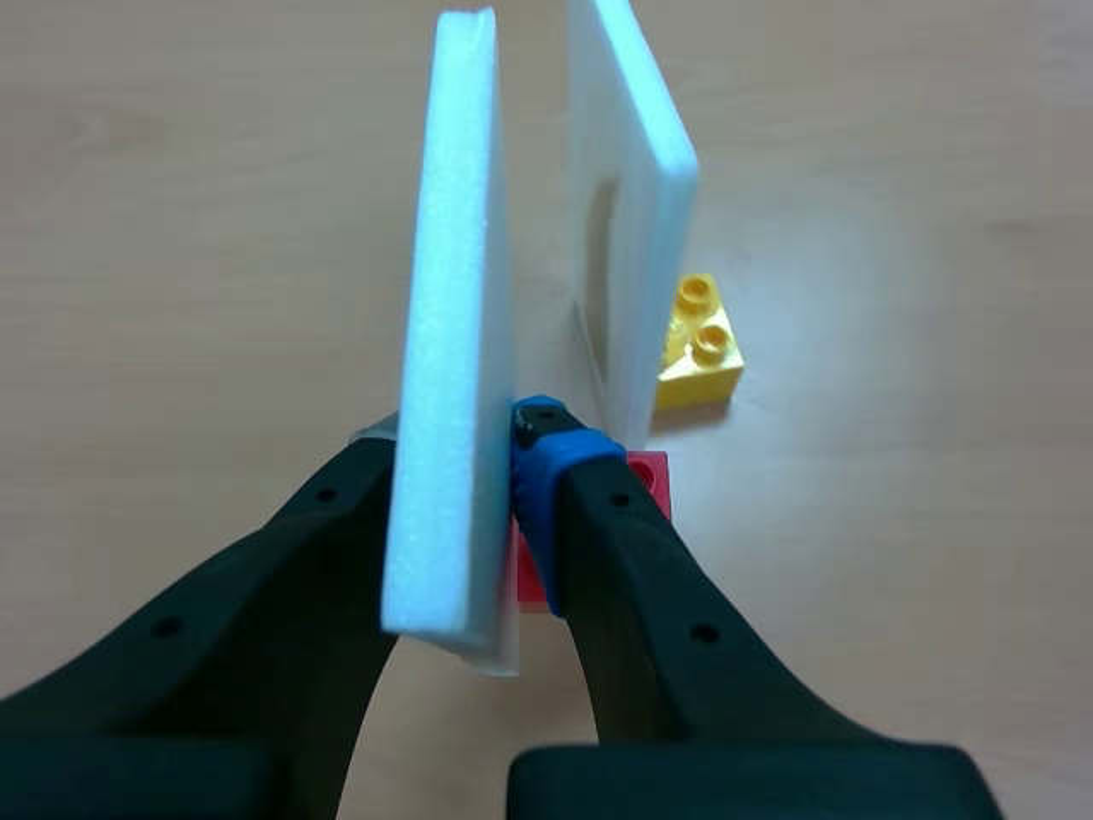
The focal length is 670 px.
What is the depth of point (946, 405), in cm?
20.5
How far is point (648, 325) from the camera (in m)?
0.123
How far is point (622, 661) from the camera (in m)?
0.075
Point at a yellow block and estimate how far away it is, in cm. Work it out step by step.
Pixel: (701, 363)
Endpoints: (695, 403), (716, 288)
Span in the image = √((716 - 695)² + (403 - 288)²) = 117 px
Real span ≈ 3.5 cm
Depth = focal length · real span / span in the image = 670 · 3.5 / 117 = 20.0 cm
